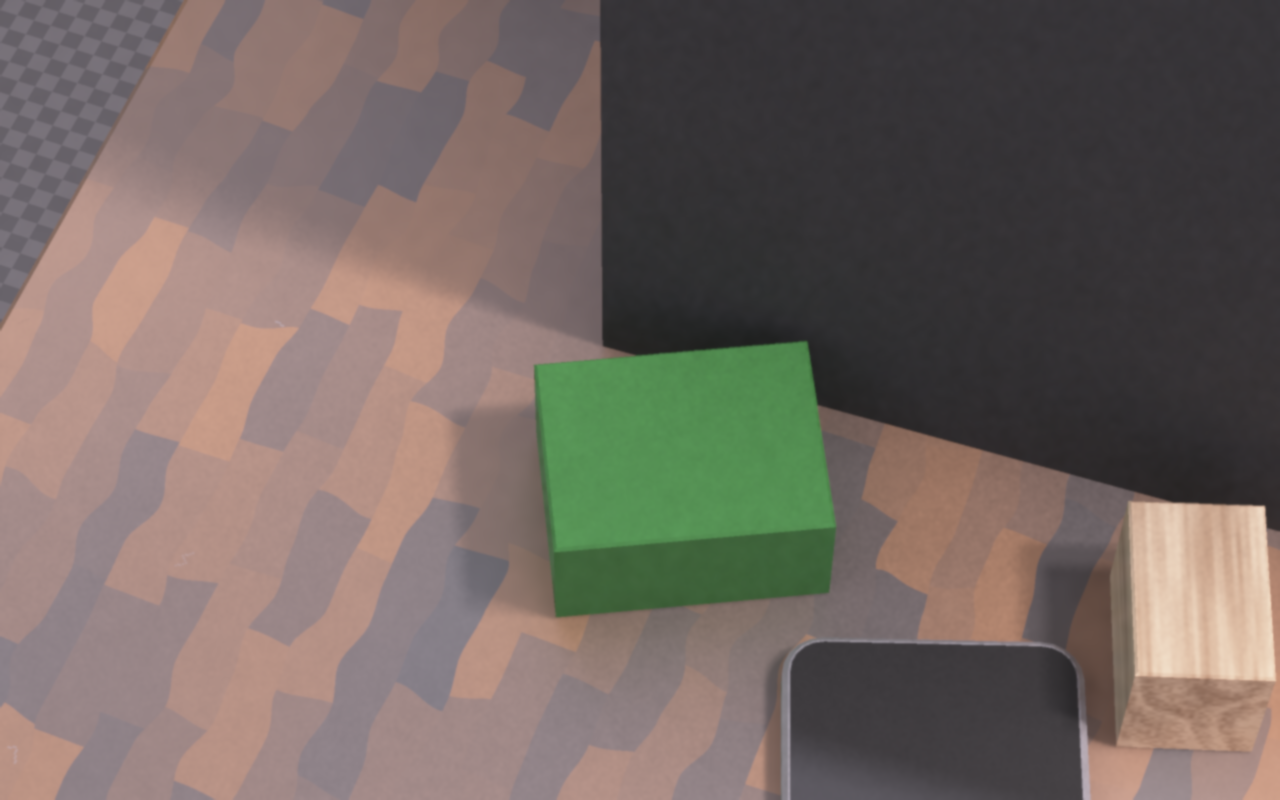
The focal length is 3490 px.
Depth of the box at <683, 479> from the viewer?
87.1 centimetres
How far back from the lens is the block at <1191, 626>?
84.4 centimetres
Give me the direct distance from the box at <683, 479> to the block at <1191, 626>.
13.0 centimetres
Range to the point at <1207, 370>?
85.5 centimetres
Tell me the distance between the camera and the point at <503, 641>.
88.6 centimetres
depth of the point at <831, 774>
85.7 centimetres
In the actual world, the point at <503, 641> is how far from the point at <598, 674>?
2.6 centimetres
